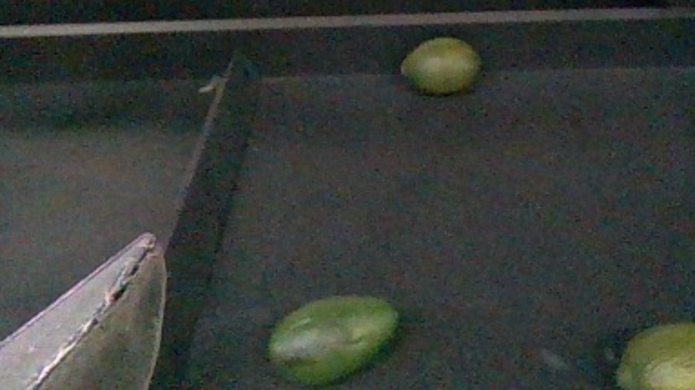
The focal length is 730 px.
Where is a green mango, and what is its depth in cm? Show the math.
Position in the image: (332, 338)
Edge pixels: (276, 365), (393, 307)
Span in pixels = √((393 − 276)² + (365 − 307)²) = 131 px
Physical span ≈ 9.7 cm
Depth = focal length × physical span / span in pixels = 730 × 9.7 / 131 = 54.1 cm
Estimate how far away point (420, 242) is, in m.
0.671
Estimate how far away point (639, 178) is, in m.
0.737
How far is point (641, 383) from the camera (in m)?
0.489
